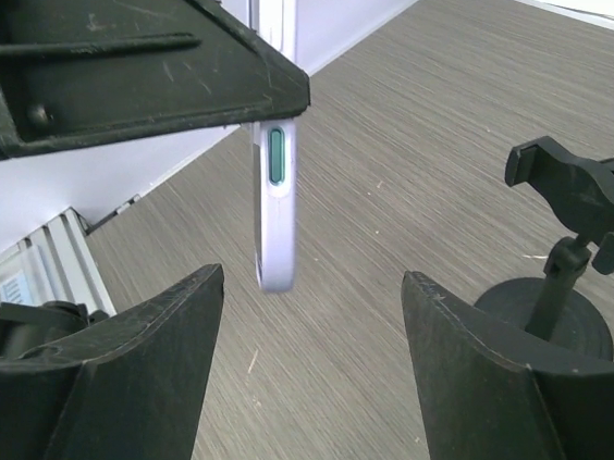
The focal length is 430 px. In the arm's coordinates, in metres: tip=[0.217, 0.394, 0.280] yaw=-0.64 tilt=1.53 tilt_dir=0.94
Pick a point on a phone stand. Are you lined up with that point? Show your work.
Phone stand: at (591, 196)
Spot straight below the gripper: (400, 439)
Offset right in the picture: about 0.119 m
Offset up in the picture: about 0.054 m
Picture right, in the arm's axes = (cos(yaw), sin(yaw)) = (cos(-0.64), sin(-0.64)) = (0.802, -0.597)
Picture up, in the arm's axes = (-sin(yaw), cos(yaw)) = (0.597, 0.802)
Move = offset right * picture right + offset up * picture up = 0.119 * (0.802, -0.597) + 0.054 * (0.597, 0.802) = (0.128, -0.028) m
New position = tip + move = (0.217, 0.394) + (0.128, -0.028) = (0.345, 0.366) m
Length of the move = sqrt(0.128^2 + (-0.028)^2) = 0.131 m
Lined up (within 0.02 m)? 0.131 >= 0.02, so no
